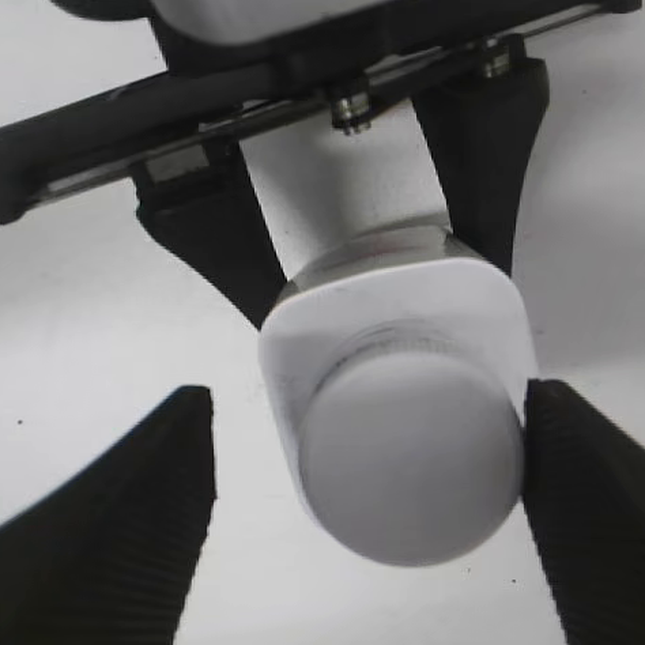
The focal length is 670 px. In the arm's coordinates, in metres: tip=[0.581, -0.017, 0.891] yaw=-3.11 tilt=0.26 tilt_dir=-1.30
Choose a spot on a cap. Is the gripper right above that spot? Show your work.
Cap: pixel (407, 461)
Going straight down, the gripper lands at: (369, 433)
Gap right in the image ≈ 0.006 m
Gap up in the image ≈ 0.001 m
Image right, in the arm's axes = (cos(yaw), sin(yaw)) = (cos(-3.11), sin(-3.11)) = (-1.000, -0.032)
Image up, in the arm's axes = (-sin(yaw), cos(yaw)) = (0.032, -1.000)
Move = gap right · image right + gap up · image up = 0.006 · (-1.000, -0.032) + 0.001 · (0.032, -1.000) = (-0.006, -0.001) m
New position = tip + move = (0.581, -0.017) + (-0.006, -0.001) = (0.575, -0.018) m
Distance to move = √((-0.006)² + (-0.001)²) = 0.006 m
Lined up (within 0.02 m)? 0.006 < 0.02, so yes
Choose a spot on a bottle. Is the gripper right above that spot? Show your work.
Bottle: pixel (393, 312)
Going straight down, the gripper lands at: (369, 433)
Gap right in the image ≈ 0.004 m
Gap up in the image ≈ 0.020 m
Image right, in the arm's axes = (cos(yaw), sin(yaw)) = (cos(-3.11), sin(-3.11)) = (-1.000, -0.032)
Image up, in the arm's axes = (-sin(yaw), cos(yaw)) = (0.032, -1.000)
Move = gap right · image right + gap up · image up = 0.004 · (-1.000, -0.032) + 0.020 · (0.032, -1.000) = (-0.003, -0.020) m
New position = tip + move = (0.581, -0.017) + (-0.003, -0.020) = (0.578, -0.037) m
Distance to move = √((-0.003)² + (-0.020)²) = 0.02022 m
Lined up (within 0.02 m)? 0.02022 ≥ 0.02, so no
